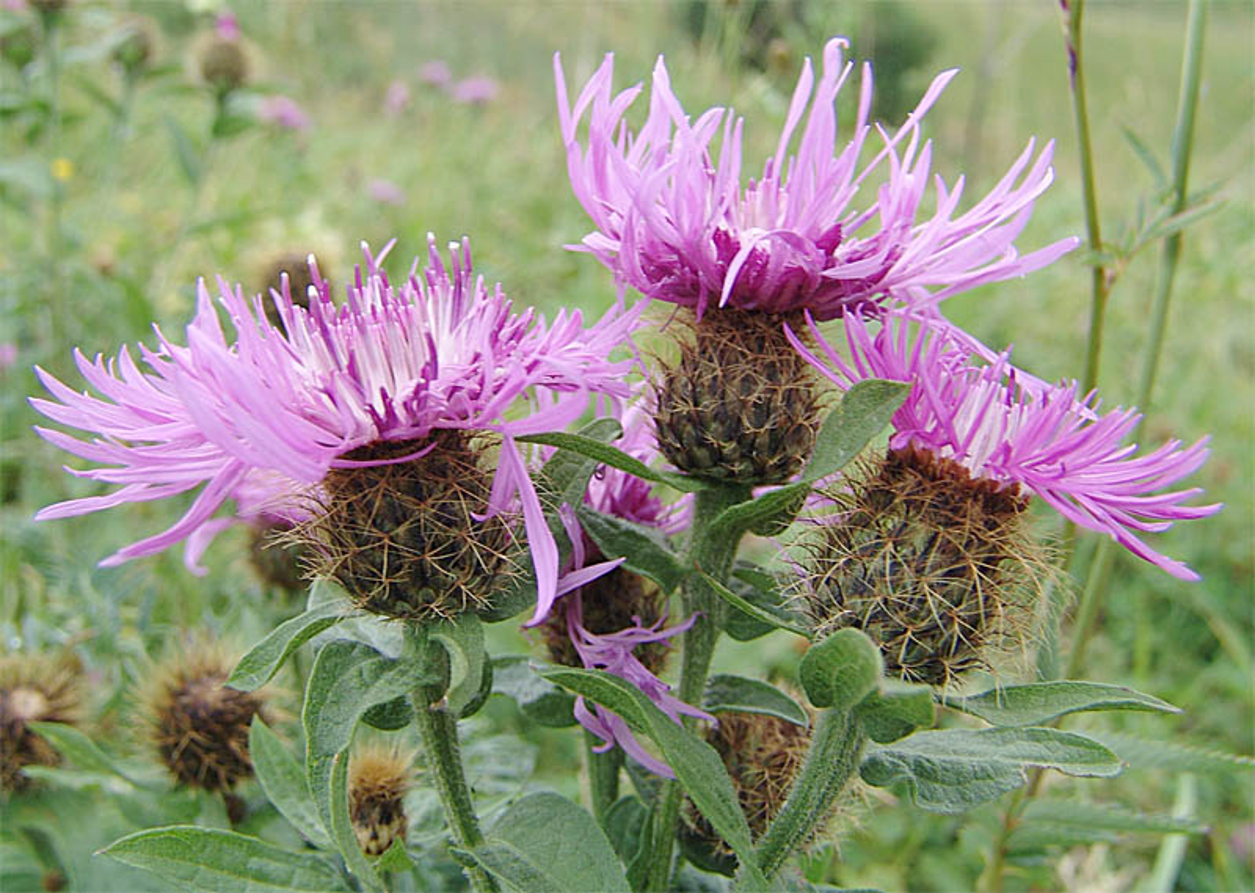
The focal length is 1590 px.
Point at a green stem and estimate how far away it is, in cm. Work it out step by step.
Pixel: (813, 787)
Edge pixels: (764, 874), (852, 714)
Span in the image = √((852 - 764)² + (874 - 714)²) = 183 px
Real span ≈ 1.6 cm
Distance = focal length · real span / span in the image = 1590 · 1.6 / 183 = 13.9 cm
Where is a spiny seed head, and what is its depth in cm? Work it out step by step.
Pixel: (921, 564)
Edge pixels: (811, 554), (1040, 576)
Span in the image = √((1040 - 811)² + (576 - 554)²) = 230 px
Real span ≈ 2.0 cm
Distance = focal length · real span / span in the image = 1590 · 2.0 / 230 = 13.8 cm
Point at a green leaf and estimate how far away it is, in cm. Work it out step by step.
Pixel: (223, 863)
Edge pixels: (101, 851), (349, 885)
Span in the image = √((349 - 101)² + (885 - 851)²) = 250 px
Real span ≈ 2.2 cm
Distance = focal length · real span / span in the image = 1590 · 2.2 / 250 = 14.0 cm
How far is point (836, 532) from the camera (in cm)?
14.0
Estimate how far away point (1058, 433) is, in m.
0.135
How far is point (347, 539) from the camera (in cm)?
13.5
